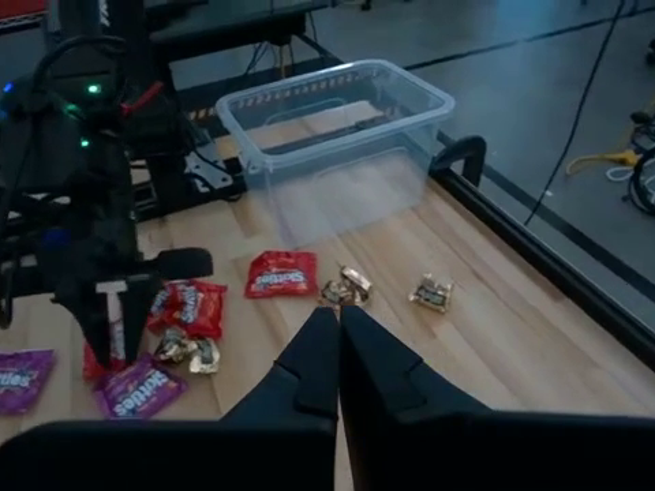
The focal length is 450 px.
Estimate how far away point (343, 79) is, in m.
0.633
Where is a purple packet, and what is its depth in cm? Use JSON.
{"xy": [0, 390], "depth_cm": 44.3}
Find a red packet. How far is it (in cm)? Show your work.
Location: (283, 273)
Endpoints: (249, 275), (316, 272)
Size in pixels = sqrt((316 - 249)**2 + (275 - 272)**2) = 67 px
True size ~ 8.0 cm
Distance = focal length * true size / size in pixels = 450 * 8.0 / 67 = 53.7 cm
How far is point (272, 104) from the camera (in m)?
0.607
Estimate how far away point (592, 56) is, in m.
2.927
